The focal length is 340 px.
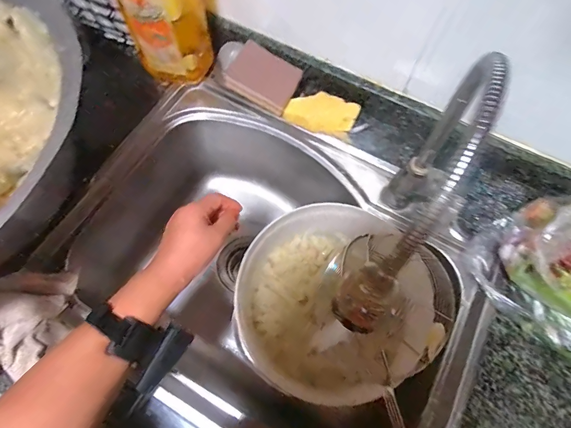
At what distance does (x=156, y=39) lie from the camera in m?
0.49

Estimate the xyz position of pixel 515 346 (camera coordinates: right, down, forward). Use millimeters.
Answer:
(287, 166, 422)

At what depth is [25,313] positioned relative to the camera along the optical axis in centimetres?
40.1

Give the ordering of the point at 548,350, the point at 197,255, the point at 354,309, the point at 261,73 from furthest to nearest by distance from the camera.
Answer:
the point at 261,73 → the point at 548,350 → the point at 197,255 → the point at 354,309

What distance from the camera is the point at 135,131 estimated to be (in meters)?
0.54

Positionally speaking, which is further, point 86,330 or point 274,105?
point 274,105

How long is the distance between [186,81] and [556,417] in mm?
683

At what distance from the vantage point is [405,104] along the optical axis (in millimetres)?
499

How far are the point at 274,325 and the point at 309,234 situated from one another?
14.7 cm

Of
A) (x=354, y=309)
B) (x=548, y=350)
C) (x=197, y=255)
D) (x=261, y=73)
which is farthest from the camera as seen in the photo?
(x=261, y=73)

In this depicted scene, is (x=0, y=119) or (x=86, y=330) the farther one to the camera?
(x=0, y=119)

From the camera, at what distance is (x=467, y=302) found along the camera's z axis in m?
0.45

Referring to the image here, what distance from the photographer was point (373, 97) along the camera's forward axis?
52.9 centimetres

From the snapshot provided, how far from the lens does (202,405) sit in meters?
0.41

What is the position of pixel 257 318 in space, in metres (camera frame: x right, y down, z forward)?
(-0.040, 0.145, 0.472)

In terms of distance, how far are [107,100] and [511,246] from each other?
2.293 feet

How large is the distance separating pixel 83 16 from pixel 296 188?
0.48 metres

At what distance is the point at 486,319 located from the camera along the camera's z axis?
1.410ft

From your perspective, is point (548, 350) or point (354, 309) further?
point (548, 350)

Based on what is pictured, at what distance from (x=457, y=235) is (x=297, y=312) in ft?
0.82

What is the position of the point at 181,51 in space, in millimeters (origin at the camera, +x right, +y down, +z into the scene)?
(-152, -239, 497)

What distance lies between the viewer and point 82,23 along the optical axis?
54.4 centimetres
